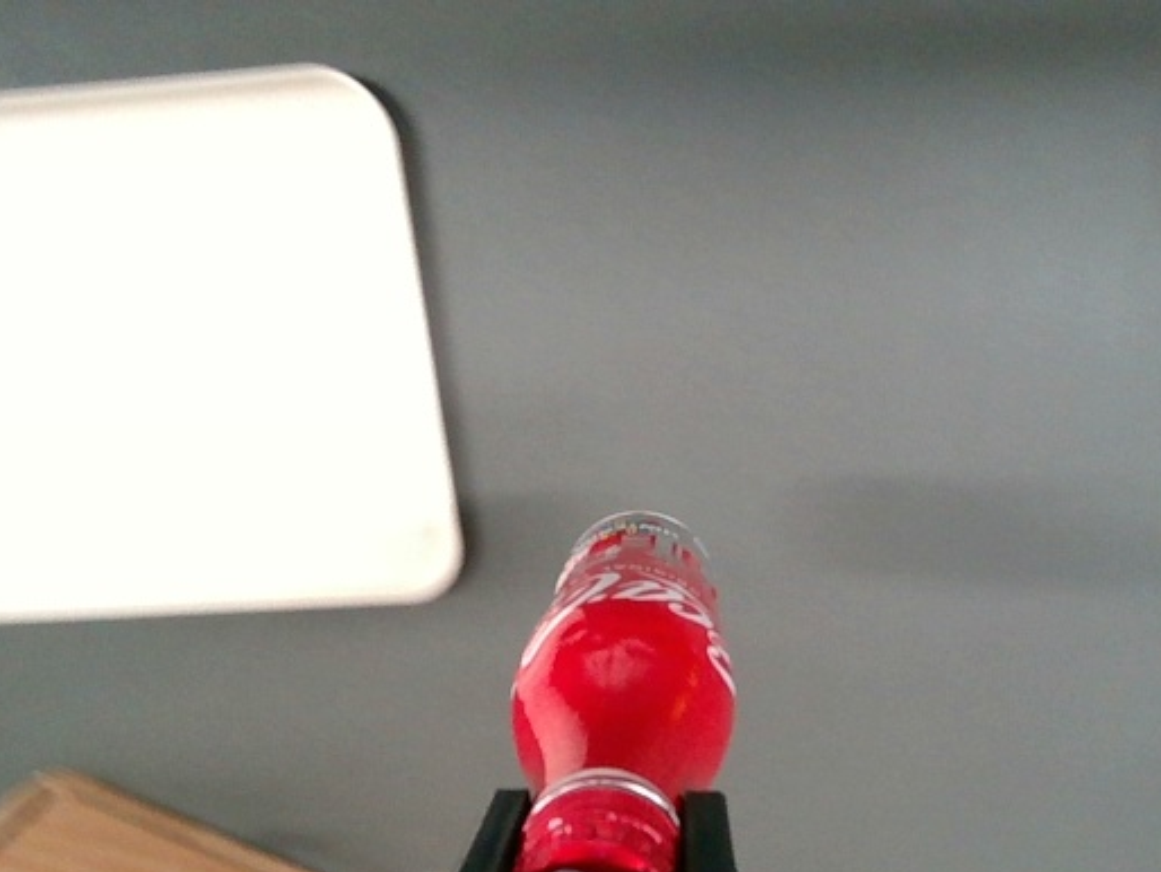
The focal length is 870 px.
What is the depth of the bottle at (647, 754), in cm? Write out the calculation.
Real size ≈ 3.8 cm
Edge pixels: (517, 753), (720, 755)
Size in the image = √((720 − 517)² + (755 − 753)²) = 203 px
Distance = focal length × real size / size in the image = 870 × 3.8 / 203 = 16.3 cm
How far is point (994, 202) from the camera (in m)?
0.409
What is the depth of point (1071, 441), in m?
0.446
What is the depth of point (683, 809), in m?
0.144
